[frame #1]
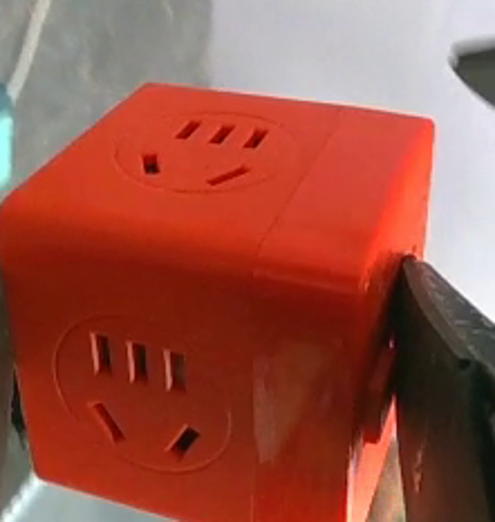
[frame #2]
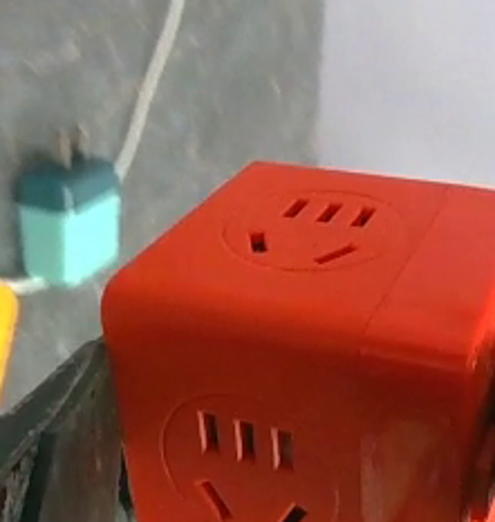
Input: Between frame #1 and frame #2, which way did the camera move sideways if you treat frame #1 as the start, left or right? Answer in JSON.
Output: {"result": "left"}
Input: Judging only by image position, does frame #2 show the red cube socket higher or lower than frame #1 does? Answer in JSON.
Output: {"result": "lower"}
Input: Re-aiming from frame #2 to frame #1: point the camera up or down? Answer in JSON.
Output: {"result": "down"}
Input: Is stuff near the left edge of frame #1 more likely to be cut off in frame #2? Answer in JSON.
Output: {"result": "no"}
